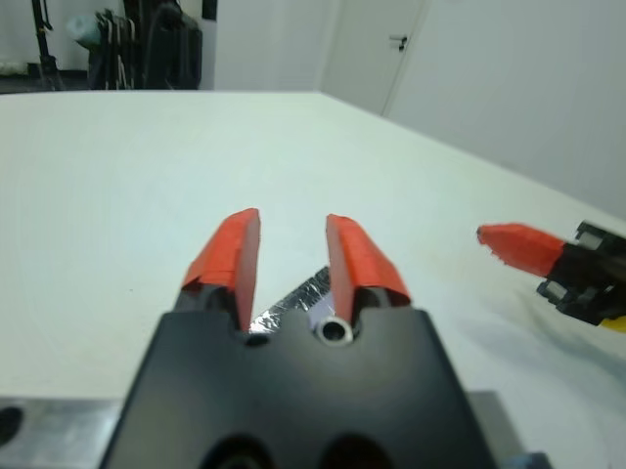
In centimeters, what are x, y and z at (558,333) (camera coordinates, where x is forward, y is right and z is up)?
(26.0, 23.6, -7.8)

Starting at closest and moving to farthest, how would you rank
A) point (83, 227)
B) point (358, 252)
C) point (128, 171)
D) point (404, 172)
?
point (358, 252) < point (83, 227) < point (128, 171) < point (404, 172)

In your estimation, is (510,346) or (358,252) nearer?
(358,252)

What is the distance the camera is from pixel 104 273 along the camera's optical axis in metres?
0.22

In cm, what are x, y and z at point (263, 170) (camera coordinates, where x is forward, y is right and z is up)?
(43.2, -4.7, 11.2)

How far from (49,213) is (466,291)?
1.274 feet

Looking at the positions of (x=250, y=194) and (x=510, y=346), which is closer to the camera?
(x=510, y=346)

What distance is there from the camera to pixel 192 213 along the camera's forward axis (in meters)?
0.30

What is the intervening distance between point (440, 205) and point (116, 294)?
442mm

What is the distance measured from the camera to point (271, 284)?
0.792ft

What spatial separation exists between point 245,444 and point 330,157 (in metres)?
0.54

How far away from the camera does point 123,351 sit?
0.17 m

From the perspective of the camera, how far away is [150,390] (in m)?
0.05

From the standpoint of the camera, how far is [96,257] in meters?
0.23

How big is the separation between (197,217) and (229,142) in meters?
0.25

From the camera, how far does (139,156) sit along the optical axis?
0.38 meters

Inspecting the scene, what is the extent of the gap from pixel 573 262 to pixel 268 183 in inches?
12.52

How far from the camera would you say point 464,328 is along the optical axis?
0.24m

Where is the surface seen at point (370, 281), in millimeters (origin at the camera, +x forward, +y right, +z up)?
(76, 19, -9)

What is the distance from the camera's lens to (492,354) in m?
0.23

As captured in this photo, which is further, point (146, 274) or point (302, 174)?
point (302, 174)

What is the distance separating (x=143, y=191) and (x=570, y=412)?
1.355 feet

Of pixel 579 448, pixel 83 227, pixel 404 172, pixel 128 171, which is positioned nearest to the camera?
pixel 579 448
